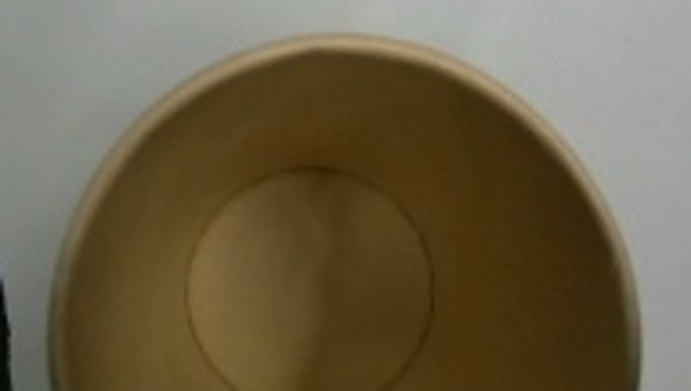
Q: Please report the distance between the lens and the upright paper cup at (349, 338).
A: The depth is 6.9in.
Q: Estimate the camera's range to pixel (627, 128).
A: 7.4in from the camera.
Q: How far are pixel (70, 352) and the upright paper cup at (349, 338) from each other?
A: Somewhere around 3.8in.
